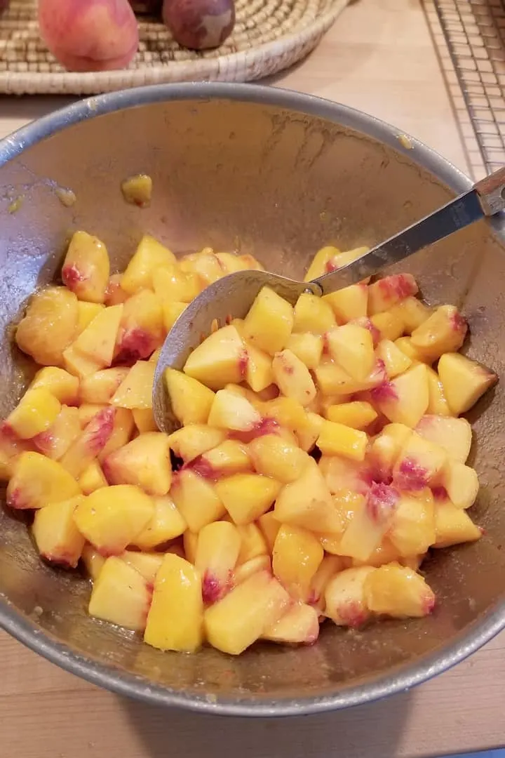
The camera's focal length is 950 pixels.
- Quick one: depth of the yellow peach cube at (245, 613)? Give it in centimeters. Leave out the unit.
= 45.5
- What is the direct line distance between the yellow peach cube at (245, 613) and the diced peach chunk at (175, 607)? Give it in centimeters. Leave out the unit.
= 3.3
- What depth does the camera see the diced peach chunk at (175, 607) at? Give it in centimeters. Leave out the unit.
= 45.6
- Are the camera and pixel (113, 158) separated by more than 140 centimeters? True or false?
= false
